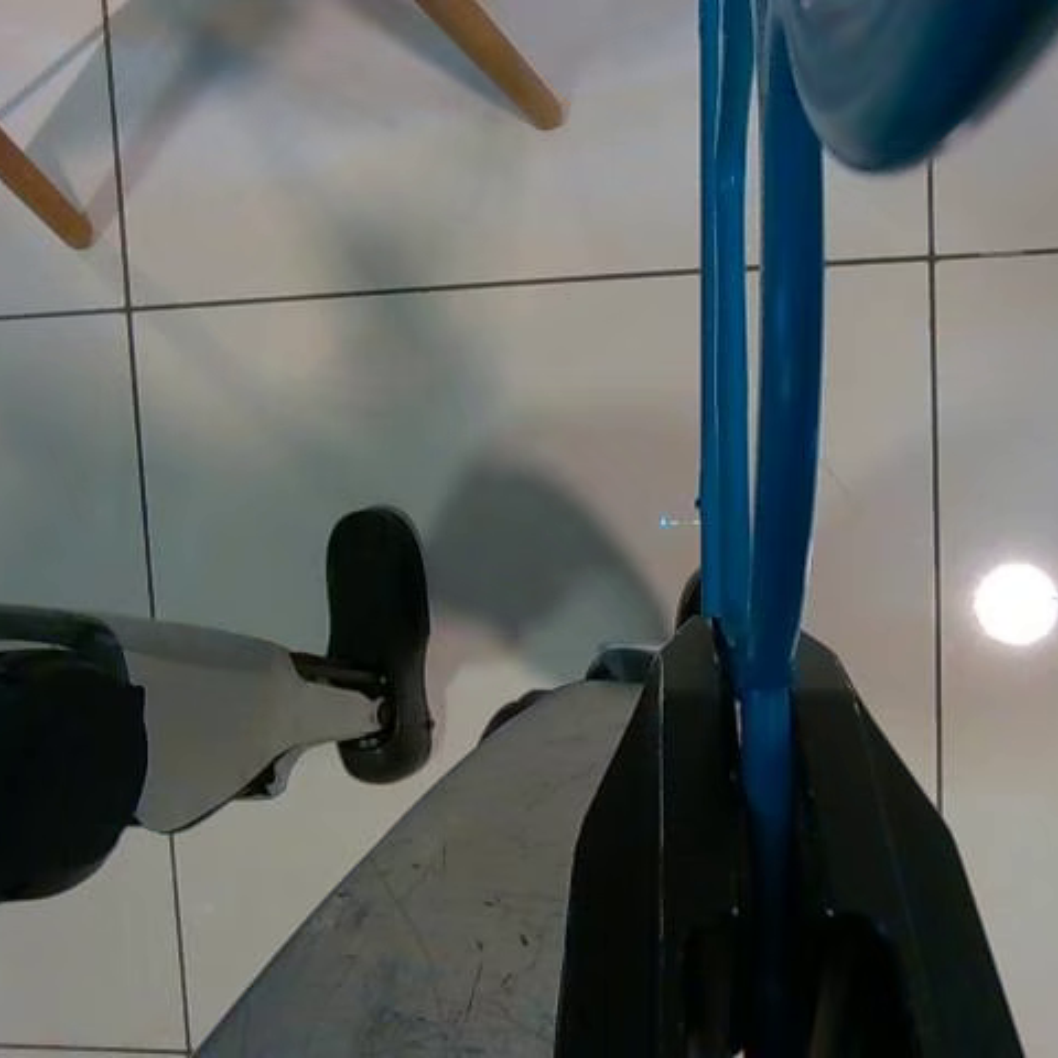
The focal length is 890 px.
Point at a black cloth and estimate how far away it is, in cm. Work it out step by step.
Pixel: (49, 728)
Opposite edges: (50, 651), (50, 893)
Span in pixels = 893 - 651 = 242 px
True span ≈ 8.6 cm
Depth = focal length · true span / span in pixels = 890 · 8.6 / 242 = 31.6 cm
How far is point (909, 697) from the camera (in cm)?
58.3
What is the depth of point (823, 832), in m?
0.069
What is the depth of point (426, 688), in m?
0.636
